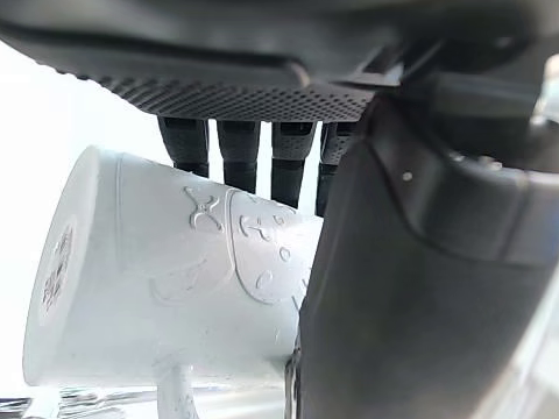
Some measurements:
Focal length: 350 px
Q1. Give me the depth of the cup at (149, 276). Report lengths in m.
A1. 0.079 m.

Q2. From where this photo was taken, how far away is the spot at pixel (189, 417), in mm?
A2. 83 mm.

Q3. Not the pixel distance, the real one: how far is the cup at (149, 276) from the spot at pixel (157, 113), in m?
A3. 0.041 m.

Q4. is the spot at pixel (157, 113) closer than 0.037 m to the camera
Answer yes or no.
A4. No.

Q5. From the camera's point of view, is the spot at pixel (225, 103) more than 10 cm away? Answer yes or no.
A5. No.

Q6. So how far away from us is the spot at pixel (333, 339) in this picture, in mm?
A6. 60 mm.

